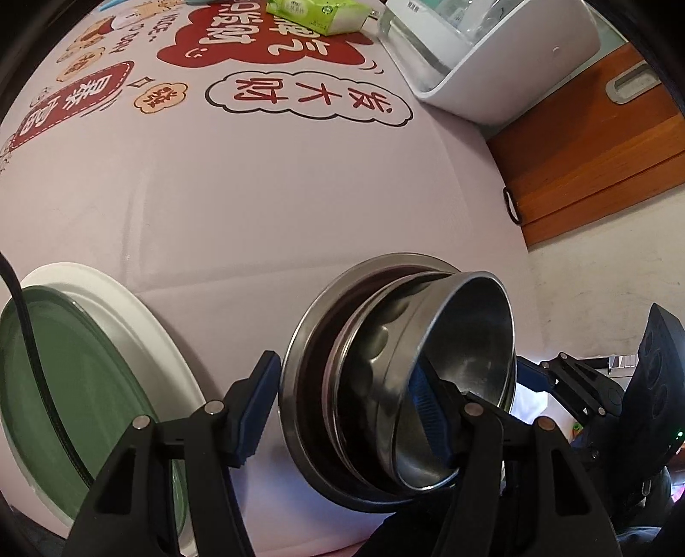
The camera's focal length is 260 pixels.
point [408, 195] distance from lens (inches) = 9
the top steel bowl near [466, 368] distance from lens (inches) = 6
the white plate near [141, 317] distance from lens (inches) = 5
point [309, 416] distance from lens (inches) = 4
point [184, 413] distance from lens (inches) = 4
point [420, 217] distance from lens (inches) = 9
